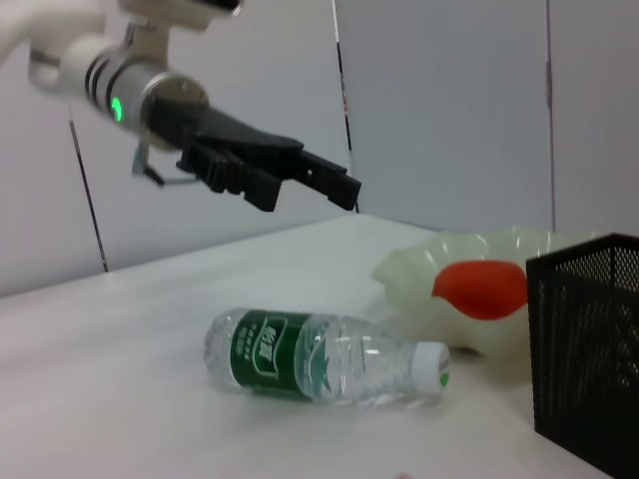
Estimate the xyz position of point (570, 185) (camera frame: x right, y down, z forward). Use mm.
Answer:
(246, -56, 614)

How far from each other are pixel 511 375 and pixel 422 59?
0.469m

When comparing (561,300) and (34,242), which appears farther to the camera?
(34,242)

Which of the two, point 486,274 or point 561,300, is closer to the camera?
point 561,300

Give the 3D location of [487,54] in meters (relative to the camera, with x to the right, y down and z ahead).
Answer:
(0.178, -0.206, 0.671)

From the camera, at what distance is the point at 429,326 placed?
462 millimetres

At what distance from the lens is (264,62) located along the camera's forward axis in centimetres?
89.6

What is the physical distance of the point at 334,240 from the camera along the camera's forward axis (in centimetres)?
85.4

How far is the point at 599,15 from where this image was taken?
21.37 inches

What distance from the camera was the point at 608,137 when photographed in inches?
22.17

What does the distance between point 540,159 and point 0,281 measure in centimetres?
69.6

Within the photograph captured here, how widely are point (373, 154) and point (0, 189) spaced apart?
518 millimetres

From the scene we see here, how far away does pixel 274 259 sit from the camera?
0.796 m

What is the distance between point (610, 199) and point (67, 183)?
0.672m

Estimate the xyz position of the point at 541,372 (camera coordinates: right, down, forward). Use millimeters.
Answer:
(122, 75, 346)

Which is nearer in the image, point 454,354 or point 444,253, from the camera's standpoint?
point 454,354

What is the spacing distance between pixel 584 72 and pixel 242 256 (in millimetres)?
478

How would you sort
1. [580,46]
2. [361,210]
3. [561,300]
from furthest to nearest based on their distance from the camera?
[361,210]
[580,46]
[561,300]

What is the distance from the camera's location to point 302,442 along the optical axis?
384 millimetres

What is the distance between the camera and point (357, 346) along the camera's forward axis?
16.10 inches

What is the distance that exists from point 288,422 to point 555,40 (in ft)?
1.445

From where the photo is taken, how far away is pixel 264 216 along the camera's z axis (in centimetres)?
94.8

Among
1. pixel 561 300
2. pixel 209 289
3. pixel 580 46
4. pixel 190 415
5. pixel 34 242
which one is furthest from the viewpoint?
pixel 34 242
